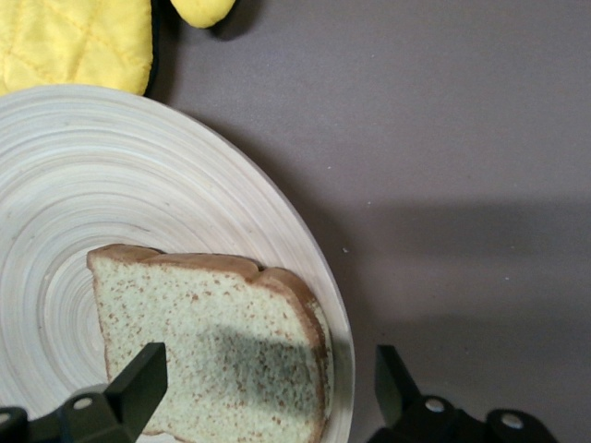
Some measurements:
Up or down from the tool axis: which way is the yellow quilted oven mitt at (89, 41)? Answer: up
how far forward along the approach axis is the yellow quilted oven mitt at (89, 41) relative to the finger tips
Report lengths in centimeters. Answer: 4 centimeters
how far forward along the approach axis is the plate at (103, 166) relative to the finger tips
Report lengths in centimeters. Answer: 5 centimeters
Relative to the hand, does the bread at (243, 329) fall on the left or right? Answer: left
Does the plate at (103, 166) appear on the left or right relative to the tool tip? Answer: left
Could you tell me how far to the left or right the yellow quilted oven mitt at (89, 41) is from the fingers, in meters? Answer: left by 0.10 meters
